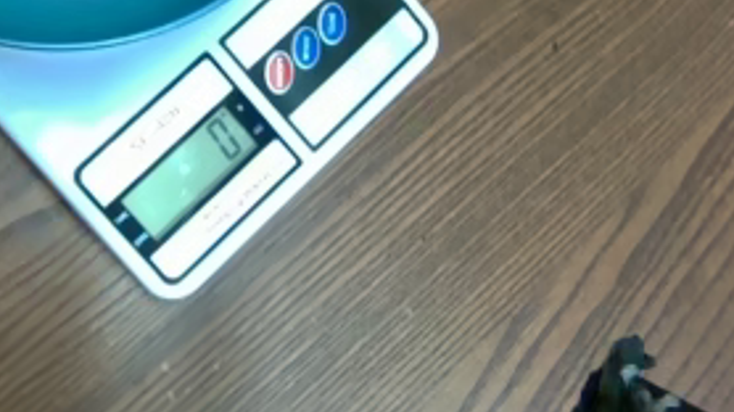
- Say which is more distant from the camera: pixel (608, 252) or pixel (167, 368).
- pixel (608, 252)
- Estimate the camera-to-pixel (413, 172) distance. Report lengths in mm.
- 356 mm
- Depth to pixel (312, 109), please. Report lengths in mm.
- 326 mm
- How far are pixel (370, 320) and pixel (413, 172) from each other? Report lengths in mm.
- 61 mm
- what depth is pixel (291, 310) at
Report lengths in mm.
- 337 mm
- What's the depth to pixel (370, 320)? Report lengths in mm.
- 348 mm
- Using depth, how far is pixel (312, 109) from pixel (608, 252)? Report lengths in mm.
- 141 mm
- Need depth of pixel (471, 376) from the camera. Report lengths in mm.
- 361 mm
